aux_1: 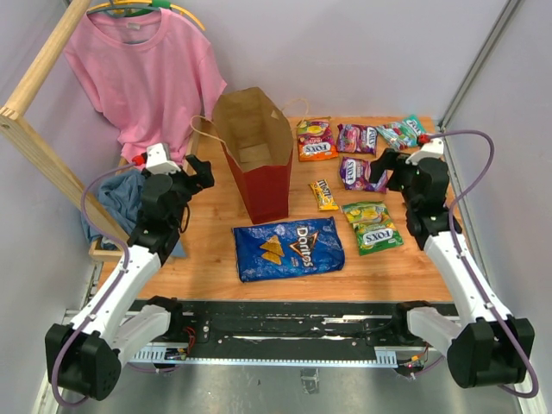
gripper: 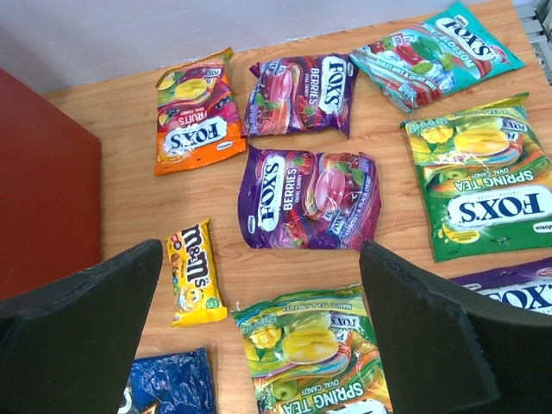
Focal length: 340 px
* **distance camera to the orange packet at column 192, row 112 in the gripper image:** 18.8 inches.
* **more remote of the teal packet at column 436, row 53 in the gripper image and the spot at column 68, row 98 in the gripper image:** The spot at column 68, row 98 in the gripper image.
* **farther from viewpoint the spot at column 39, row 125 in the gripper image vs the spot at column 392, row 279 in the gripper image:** The spot at column 39, row 125 in the gripper image.
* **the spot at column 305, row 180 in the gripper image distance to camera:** 15.2 inches.
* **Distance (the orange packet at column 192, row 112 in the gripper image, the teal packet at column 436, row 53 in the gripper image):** 13.0 inches.
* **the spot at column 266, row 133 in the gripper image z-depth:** 17.4 inches.
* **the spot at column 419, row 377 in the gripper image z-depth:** 3.6 inches.
